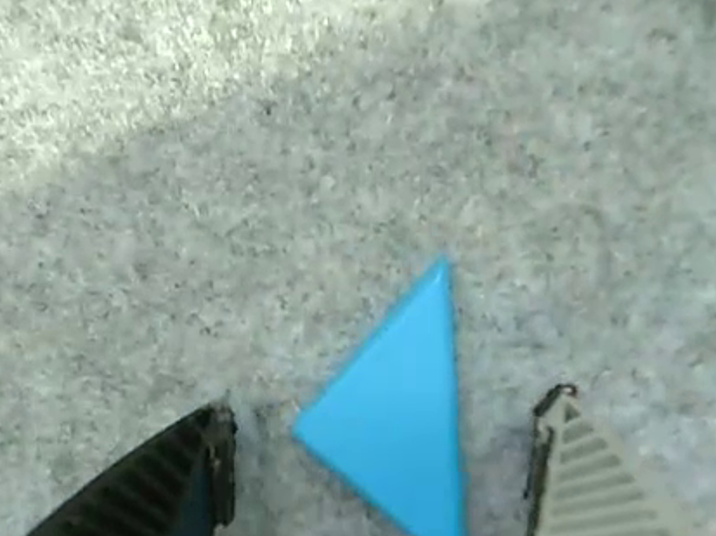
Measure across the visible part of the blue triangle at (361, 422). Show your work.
Physical span: about 2.4 cm
Endpoints: (293, 426), (457, 417)
Apparent span = sqrt((457 - 293)^2 + (426 - 417)^2) = 164 px
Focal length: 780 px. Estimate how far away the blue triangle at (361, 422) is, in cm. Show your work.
Depth = focal length * physical span / apparent span = 780 * 2.4 / 164 = 11.4 cm
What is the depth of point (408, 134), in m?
0.12
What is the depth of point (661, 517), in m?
0.09
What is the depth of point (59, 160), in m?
0.13
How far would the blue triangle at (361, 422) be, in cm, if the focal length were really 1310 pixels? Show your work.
Depth = focal length * physical span / apparent span = 1310 * 2.4 / 164 = 19.2 cm
